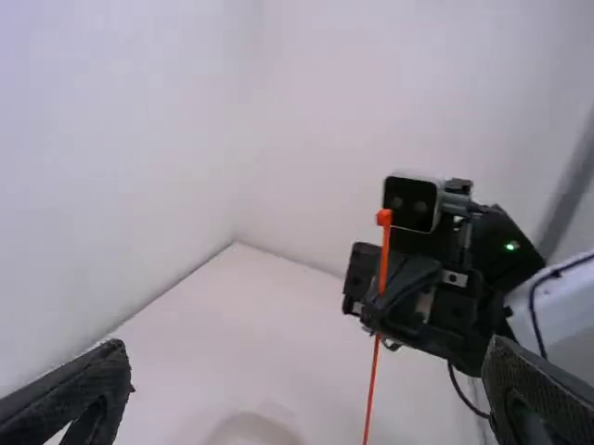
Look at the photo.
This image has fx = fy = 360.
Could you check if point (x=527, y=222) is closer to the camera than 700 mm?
nope

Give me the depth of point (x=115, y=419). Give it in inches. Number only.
3.4

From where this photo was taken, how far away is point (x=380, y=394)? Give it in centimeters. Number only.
66.1

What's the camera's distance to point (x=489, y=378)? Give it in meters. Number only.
0.092

